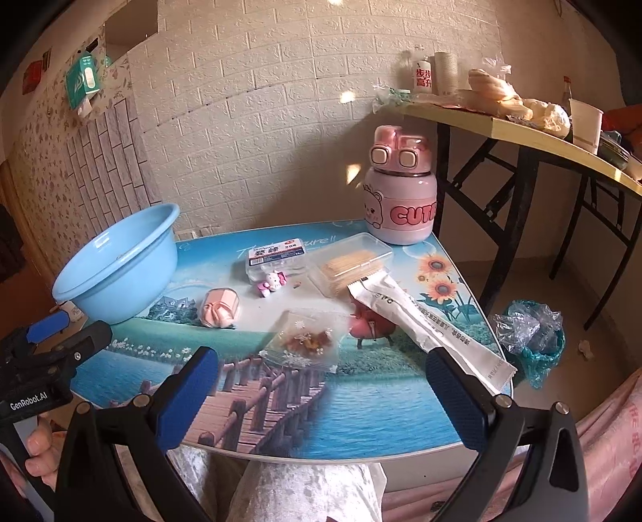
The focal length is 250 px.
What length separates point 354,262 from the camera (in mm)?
294

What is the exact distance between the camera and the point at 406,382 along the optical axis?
0.580 ft

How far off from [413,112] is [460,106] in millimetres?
116

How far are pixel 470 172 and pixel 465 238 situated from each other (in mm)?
446

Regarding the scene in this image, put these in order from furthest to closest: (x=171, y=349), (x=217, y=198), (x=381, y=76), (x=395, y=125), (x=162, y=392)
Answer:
(x=217, y=198), (x=395, y=125), (x=381, y=76), (x=171, y=349), (x=162, y=392)

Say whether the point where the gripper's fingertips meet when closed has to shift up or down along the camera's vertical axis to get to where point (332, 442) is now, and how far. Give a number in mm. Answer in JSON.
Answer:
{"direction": "down", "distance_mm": 82}

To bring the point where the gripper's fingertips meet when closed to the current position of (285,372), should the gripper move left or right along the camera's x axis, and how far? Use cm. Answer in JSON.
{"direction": "left", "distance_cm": 3.3}

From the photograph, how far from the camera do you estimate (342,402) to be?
17.1 cm

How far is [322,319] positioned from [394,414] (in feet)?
0.378

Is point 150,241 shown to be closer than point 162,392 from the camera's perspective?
No

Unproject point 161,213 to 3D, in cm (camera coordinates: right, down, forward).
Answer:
(-28.4, -11.1, 35.6)

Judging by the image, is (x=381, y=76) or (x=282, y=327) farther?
(x=381, y=76)

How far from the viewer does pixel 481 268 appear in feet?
3.304

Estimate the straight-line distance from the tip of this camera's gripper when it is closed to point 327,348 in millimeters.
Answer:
72

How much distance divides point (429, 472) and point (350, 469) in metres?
0.543

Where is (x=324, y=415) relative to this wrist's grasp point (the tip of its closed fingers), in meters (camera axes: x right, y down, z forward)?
(0.001, 0.069, 0.035)

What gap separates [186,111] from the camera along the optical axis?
0.614 meters

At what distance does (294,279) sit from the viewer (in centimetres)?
30.1

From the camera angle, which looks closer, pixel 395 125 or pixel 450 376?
pixel 450 376

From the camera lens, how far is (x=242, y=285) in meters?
0.302

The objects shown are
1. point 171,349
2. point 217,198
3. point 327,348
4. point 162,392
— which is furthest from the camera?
point 217,198

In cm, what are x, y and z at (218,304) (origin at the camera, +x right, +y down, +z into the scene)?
(-10.7, 2.9, 23.7)

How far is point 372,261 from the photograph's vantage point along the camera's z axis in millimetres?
264

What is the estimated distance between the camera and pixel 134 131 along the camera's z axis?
2.049 ft

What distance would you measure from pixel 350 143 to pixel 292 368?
0.740 m

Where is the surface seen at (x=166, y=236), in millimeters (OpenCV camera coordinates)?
(-216, -55, 289)

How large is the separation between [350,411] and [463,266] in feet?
3.530
